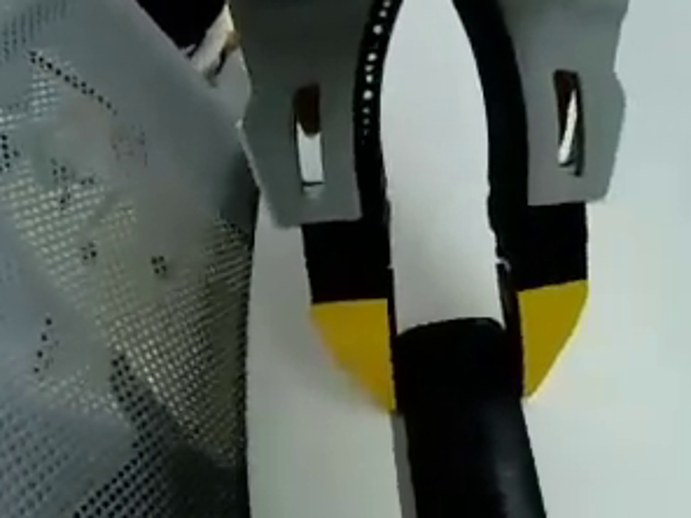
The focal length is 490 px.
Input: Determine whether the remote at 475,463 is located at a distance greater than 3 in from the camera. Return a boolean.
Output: True
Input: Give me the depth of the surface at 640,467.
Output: Approx. 5.0 in.
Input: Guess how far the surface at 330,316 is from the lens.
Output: Approx. 5.7 in.
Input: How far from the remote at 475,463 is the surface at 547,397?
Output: Approx. 1.5 in.
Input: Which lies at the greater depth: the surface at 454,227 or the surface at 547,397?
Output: The surface at 454,227.
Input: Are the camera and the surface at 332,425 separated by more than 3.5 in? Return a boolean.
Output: True
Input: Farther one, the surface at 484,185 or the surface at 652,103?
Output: The surface at 652,103.
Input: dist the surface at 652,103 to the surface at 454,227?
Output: Approx. 6.8 in.
